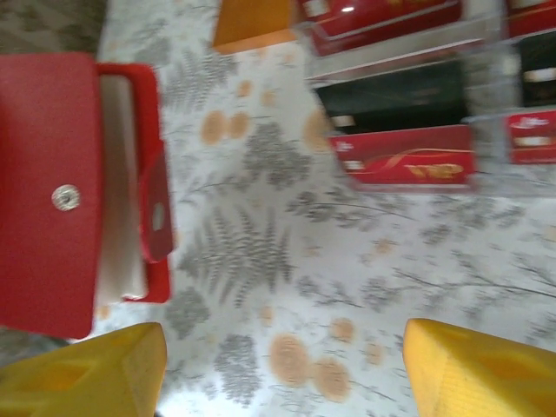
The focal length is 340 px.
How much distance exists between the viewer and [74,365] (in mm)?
72

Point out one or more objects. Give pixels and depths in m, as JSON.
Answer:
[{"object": "holder", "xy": [51, 191], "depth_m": 0.129}]

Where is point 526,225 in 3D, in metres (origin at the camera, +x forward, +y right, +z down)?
(0.192, 0.141, 0.010)

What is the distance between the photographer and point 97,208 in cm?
12.5

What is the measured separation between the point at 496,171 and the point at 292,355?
201 mm

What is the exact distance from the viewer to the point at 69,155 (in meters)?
0.126

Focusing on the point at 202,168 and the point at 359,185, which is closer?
the point at 359,185

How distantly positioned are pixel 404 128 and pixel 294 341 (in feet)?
0.603

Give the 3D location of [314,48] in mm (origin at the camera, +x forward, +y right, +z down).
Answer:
(207, 21, -98)

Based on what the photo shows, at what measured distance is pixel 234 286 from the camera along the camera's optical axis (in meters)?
0.326

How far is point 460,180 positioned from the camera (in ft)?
0.671

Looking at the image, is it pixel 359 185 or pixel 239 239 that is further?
pixel 239 239

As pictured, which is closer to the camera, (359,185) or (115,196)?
(115,196)

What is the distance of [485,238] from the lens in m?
0.204

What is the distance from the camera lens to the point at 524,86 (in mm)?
162

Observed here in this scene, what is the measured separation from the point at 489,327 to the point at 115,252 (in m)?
0.207

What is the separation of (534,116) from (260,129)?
0.747ft

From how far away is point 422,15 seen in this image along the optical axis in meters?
0.169
